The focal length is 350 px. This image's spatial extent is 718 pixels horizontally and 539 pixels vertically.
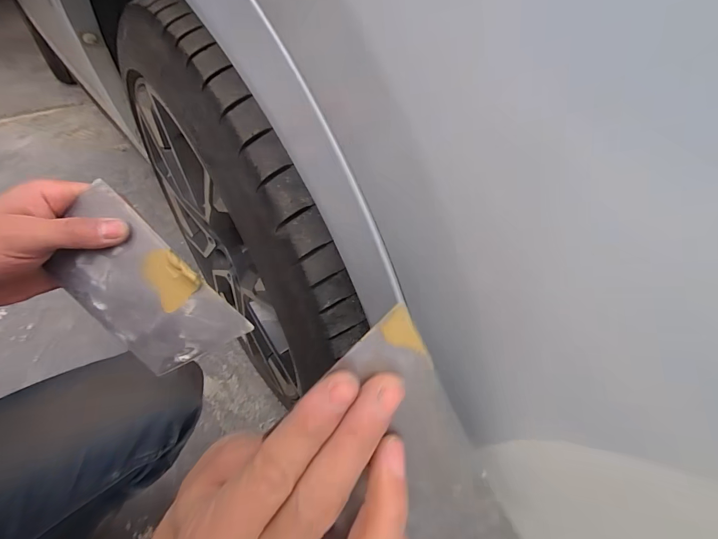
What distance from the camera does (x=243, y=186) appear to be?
11.28 inches

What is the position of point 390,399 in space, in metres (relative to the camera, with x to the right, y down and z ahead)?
(0.011, 0.047, 0.127)

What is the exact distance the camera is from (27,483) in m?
0.346

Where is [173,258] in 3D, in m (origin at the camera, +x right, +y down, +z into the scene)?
(-0.124, -0.007, 0.236)

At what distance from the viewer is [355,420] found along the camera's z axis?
12.5 centimetres

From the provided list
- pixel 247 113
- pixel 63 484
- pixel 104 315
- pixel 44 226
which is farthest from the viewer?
pixel 63 484

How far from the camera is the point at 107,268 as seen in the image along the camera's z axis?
0.243 m

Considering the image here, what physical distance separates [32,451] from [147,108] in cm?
42.4

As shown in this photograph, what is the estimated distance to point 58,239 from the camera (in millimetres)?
221

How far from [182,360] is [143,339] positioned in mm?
31

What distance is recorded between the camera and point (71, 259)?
0.797 feet

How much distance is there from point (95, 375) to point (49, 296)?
2.323 feet

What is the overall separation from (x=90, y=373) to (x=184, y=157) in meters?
0.275

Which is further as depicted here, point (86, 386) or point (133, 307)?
point (86, 386)

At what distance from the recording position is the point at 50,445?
0.353 meters

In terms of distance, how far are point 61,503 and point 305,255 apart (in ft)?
1.159

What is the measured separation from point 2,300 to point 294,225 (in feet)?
0.687

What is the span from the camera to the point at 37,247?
219 millimetres

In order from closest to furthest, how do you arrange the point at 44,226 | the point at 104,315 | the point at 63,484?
1. the point at 44,226
2. the point at 104,315
3. the point at 63,484

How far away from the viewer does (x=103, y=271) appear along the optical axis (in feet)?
0.797

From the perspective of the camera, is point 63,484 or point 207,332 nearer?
point 207,332

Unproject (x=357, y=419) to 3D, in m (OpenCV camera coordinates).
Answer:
(0.000, 0.053, 0.125)

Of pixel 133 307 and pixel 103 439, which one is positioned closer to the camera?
pixel 133 307
